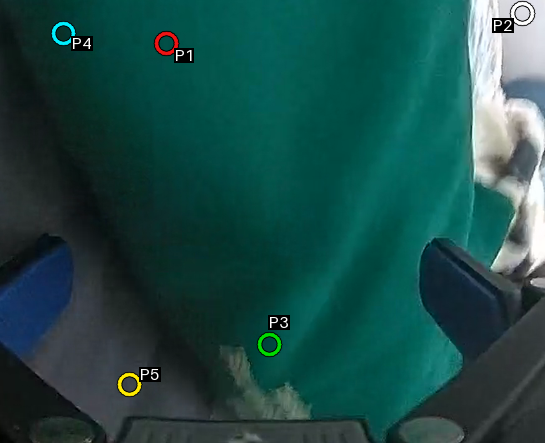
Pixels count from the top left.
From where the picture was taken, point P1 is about 4.8 inches away.
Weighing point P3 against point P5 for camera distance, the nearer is point P3.
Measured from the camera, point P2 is 89.8 inches away.
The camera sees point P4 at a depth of 4.6 inches.
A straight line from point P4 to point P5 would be 4.9 inches long.
